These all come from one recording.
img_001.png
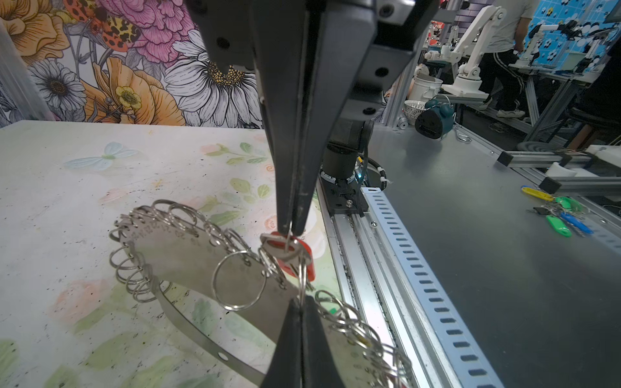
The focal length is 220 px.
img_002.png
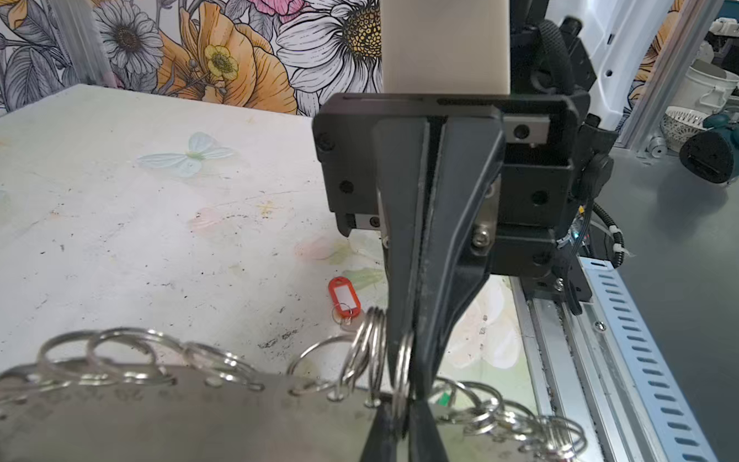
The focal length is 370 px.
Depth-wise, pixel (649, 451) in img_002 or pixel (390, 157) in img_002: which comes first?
pixel (390, 157) in img_002
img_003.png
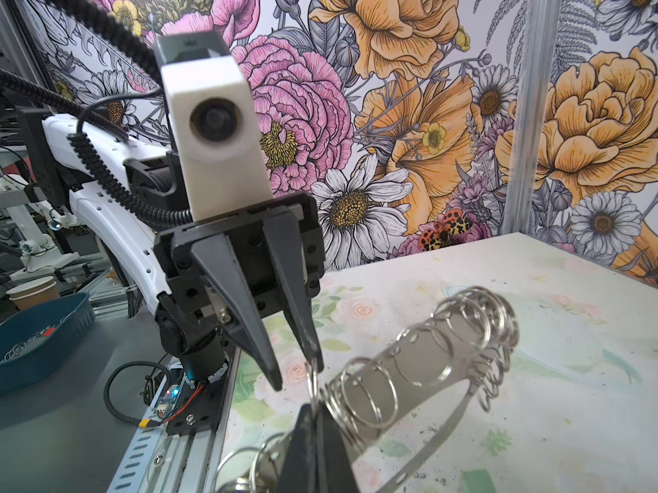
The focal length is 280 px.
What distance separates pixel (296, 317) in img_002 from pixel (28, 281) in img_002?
9.3 in
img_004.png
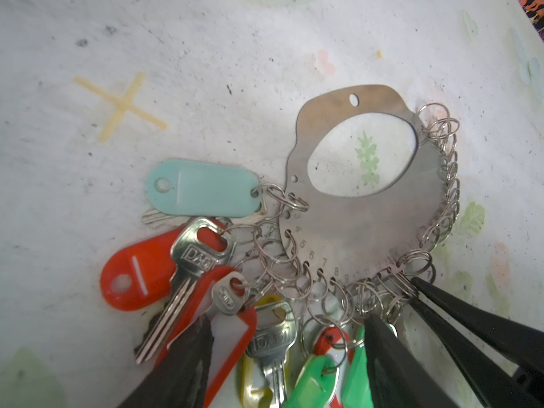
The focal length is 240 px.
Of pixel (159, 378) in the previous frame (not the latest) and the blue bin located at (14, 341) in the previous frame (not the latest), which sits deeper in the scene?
the blue bin located at (14, 341) in the previous frame (not the latest)
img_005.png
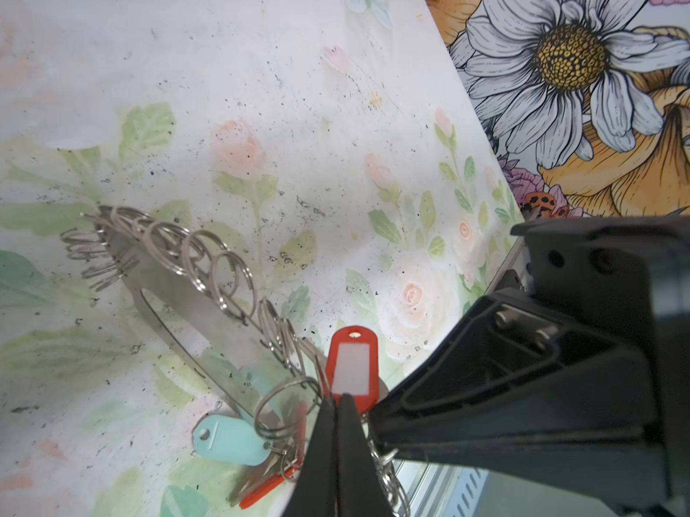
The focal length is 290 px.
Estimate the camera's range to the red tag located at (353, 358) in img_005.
4.9 in
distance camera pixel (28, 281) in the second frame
14.1 in
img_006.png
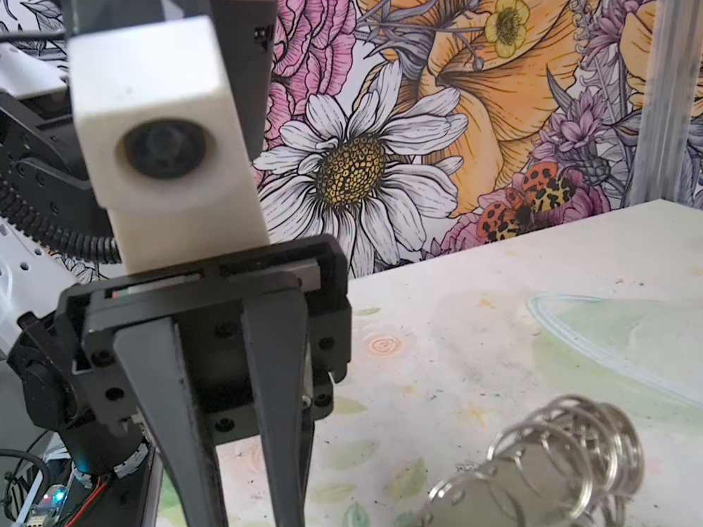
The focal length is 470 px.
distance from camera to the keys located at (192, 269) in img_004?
4.0 in
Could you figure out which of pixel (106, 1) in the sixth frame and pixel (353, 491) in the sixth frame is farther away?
pixel (353, 491) in the sixth frame
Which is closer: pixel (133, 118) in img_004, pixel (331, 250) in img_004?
pixel (133, 118) in img_004
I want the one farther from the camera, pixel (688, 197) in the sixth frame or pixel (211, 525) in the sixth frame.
pixel (688, 197) in the sixth frame
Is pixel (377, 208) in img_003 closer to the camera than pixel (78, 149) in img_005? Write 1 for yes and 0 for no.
0
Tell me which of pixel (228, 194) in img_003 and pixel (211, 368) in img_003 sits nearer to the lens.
pixel (228, 194) in img_003
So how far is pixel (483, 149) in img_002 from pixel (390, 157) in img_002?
1.2 in
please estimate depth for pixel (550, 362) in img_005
3.6 in
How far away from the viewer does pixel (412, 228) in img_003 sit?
30.0 in
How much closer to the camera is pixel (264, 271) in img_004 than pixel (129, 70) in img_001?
18.0 in
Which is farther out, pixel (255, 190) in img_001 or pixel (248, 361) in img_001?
pixel (255, 190) in img_001
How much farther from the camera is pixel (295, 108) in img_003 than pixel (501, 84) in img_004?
13.3 in
